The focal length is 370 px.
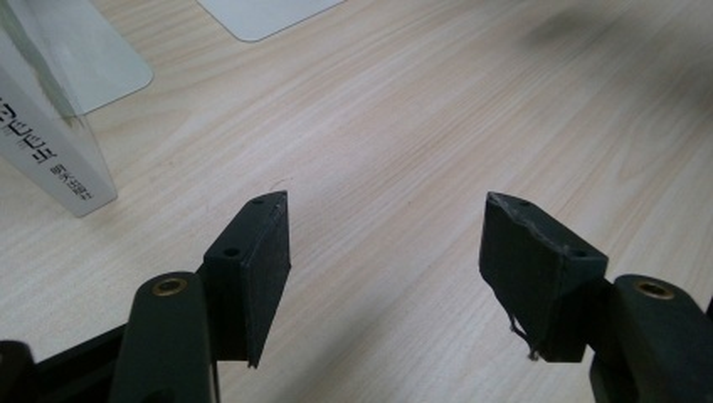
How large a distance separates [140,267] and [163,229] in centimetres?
1.7

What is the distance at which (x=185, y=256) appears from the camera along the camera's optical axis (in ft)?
0.482

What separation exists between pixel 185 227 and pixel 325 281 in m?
0.062

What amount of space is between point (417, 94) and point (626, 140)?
0.133 metres

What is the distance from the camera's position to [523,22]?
26.2cm

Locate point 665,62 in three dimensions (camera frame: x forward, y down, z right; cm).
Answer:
(26.8, -10.3, 22.9)

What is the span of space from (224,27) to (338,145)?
0.101 m

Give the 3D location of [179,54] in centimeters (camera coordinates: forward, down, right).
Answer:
(19.4, -7.9, -9.5)

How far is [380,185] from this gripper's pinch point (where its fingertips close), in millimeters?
66

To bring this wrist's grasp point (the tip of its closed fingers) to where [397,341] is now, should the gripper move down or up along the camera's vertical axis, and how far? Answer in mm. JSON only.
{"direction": "down", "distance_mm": 48}

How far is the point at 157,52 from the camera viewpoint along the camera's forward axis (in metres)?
0.192

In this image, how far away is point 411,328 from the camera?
14.8 centimetres

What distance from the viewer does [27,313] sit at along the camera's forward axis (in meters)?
0.129

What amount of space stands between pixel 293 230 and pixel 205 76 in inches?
3.88

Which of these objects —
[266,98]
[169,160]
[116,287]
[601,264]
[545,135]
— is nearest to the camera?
[601,264]

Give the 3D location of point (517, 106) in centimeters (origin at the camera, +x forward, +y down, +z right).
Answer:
(21.9, -5.8, 9.7)

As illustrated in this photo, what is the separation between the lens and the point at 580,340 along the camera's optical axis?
0.243 ft

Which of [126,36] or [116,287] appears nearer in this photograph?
[116,287]

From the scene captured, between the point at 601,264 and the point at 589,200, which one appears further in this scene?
the point at 589,200

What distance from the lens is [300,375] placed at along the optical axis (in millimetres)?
134

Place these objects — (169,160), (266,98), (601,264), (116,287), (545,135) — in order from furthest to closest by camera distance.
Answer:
(545,135), (266,98), (169,160), (116,287), (601,264)

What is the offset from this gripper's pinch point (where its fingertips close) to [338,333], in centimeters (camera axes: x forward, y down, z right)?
(2.9, 4.4, -1.7)

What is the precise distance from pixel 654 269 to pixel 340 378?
0.166m

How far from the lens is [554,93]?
0.759 feet

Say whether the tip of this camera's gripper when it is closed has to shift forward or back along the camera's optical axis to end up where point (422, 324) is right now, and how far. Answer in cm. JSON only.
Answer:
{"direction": "forward", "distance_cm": 3.6}

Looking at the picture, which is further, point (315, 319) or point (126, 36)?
point (126, 36)

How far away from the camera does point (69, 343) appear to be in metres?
0.127
